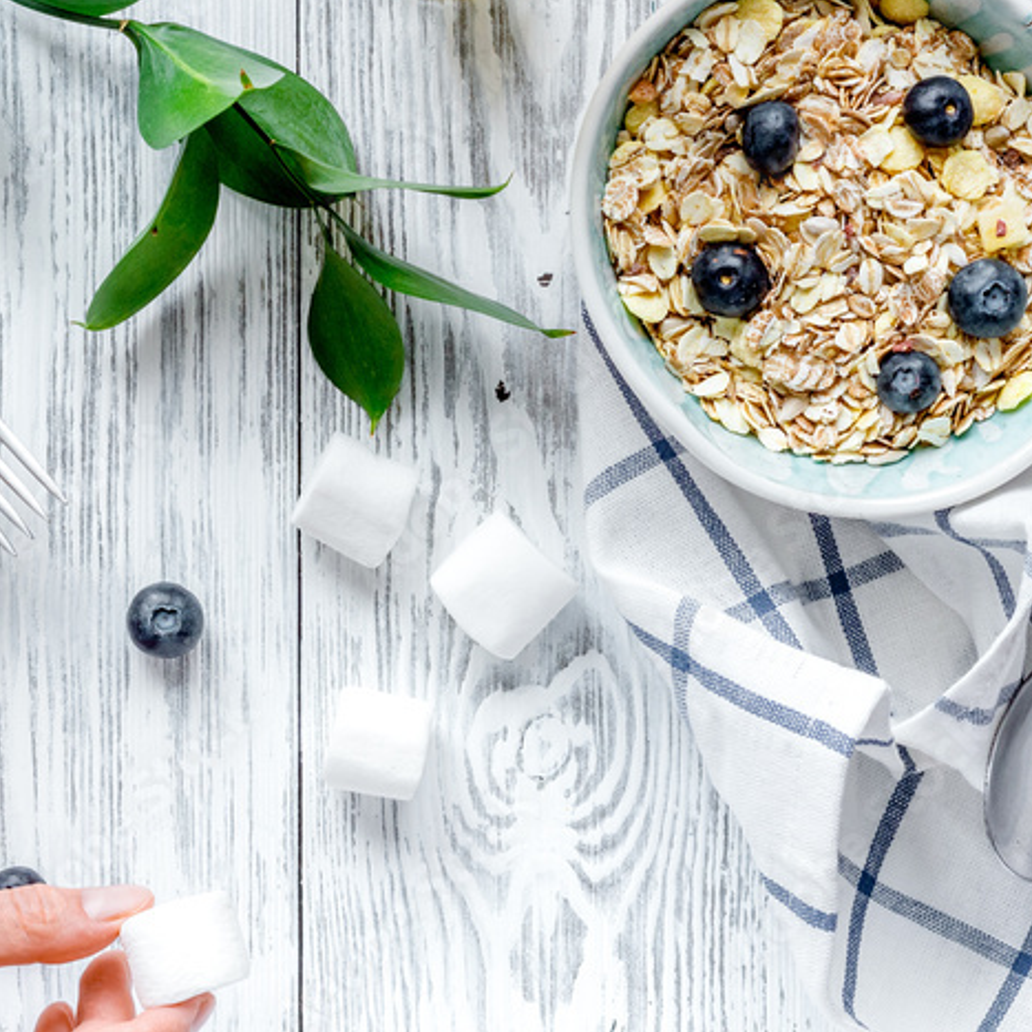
**Question:** How far into the scene is the bowl of muesli near 854,224, counting from the camera?
A) 0.24 m
B) 0.50 m
C) 0.12 m
**Answer:** B)

**Question:** What is the distance between the camera and the marshmallow near 502,586?
A) 0.52 m
B) 0.31 m
**Answer:** A)

**Question:** Estimate the true distance between the marshmallow near 502,586 and the bowl of muesli near 854,224.
A) 0.11 m
B) 0.07 m
C) 0.05 m
**Answer:** A)

**Question:** Tell me the distance from the viewpoint to the point at 823,767.
A) 2.36 m
B) 1.09 m
C) 0.51 m
**Answer:** C)

**Question:** Please report the distance between the lens and the point at 396,653.
A) 0.54 m
B) 0.28 m
**Answer:** A)

